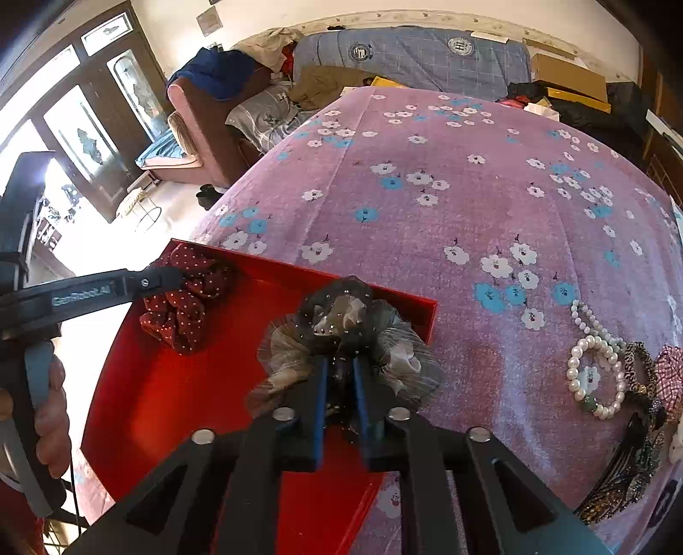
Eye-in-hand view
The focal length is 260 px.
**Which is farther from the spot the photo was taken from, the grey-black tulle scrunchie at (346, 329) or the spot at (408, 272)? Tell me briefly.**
The spot at (408, 272) is the more distant one.

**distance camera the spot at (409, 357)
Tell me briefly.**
I'd estimate 0.111 meters.

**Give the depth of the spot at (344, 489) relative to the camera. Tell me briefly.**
About 0.125 meters from the camera.

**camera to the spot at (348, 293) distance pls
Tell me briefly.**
Depth: 0.128 meters.

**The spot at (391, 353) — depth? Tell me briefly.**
I'd estimate 0.111 meters.

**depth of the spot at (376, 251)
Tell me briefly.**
About 0.209 meters.

